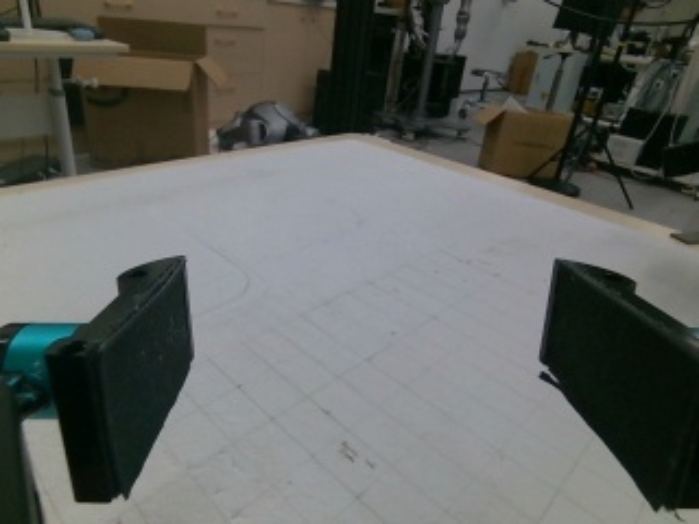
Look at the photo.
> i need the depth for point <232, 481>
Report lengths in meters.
0.164 m
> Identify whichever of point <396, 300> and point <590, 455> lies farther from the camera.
Point <396, 300>
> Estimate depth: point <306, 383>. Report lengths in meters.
0.213 m
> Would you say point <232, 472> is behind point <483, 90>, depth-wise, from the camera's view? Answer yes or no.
No
